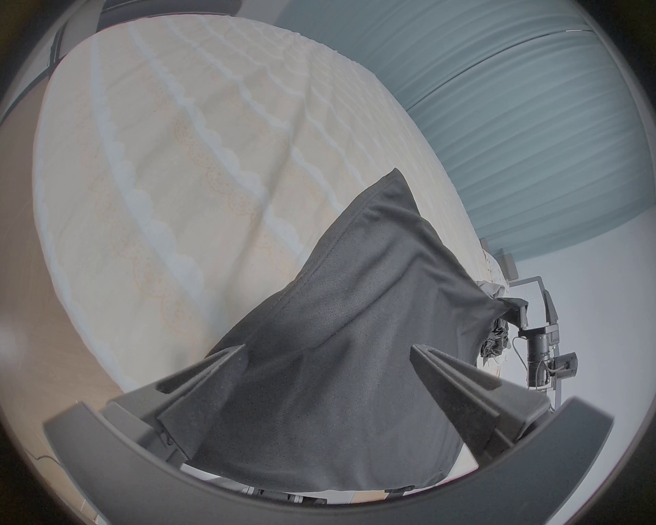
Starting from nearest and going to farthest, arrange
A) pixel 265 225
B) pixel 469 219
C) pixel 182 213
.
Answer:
pixel 182 213
pixel 265 225
pixel 469 219

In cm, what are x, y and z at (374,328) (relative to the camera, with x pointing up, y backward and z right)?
(-6.5, -16.6, 4.7)

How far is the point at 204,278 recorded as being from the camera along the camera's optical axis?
0.10m

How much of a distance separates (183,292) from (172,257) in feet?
0.07

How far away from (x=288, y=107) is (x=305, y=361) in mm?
280

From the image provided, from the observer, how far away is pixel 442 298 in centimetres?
29.3

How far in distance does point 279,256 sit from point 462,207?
3.997 feet

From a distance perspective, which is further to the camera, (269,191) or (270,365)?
(269,191)

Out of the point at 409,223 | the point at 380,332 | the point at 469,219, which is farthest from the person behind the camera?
the point at 469,219

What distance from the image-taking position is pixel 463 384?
49 millimetres

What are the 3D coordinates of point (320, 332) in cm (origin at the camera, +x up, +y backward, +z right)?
(-5.2, -12.9, -0.4)

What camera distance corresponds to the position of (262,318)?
0.11 metres

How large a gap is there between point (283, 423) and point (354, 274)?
0.14 metres

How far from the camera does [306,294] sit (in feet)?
0.44

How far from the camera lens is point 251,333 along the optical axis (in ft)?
0.33

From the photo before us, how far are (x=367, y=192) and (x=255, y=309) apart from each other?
192 mm

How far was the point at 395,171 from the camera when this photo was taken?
0.29 meters

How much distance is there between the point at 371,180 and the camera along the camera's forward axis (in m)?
0.25

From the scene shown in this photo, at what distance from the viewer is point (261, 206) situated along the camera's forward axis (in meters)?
0.13

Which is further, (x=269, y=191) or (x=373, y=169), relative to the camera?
(x=373, y=169)

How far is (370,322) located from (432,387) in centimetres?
10.0

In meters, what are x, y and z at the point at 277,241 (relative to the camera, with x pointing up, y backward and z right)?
(0.016, -0.134, -0.037)

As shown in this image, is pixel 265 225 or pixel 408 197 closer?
pixel 265 225
